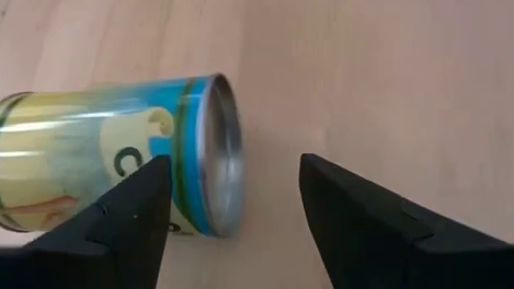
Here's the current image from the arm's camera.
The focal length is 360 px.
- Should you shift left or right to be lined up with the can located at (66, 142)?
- My answer: left.
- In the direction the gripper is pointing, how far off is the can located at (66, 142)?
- That'd be 2.7 centimeters.
